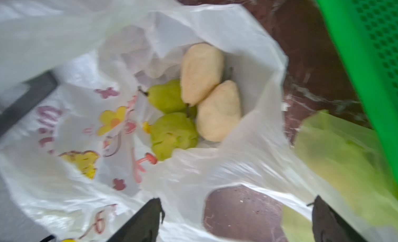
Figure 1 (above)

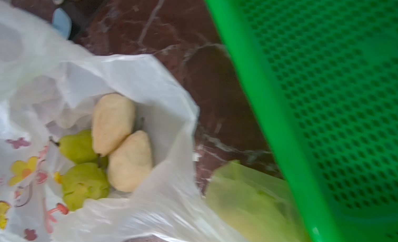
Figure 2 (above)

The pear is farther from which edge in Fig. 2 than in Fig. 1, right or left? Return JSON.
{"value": "right"}
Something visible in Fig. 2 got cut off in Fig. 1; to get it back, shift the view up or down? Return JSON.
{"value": "up"}
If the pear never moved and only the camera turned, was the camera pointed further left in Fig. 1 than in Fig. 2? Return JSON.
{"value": "yes"}
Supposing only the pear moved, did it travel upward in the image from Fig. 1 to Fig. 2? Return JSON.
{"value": "no"}
